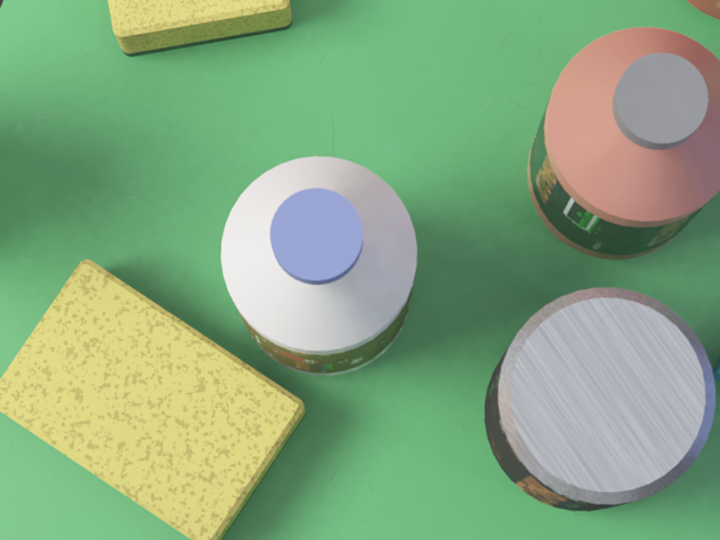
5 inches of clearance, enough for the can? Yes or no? yes
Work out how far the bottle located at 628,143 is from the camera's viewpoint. roughly 33 inches
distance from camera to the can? roughly 33 inches
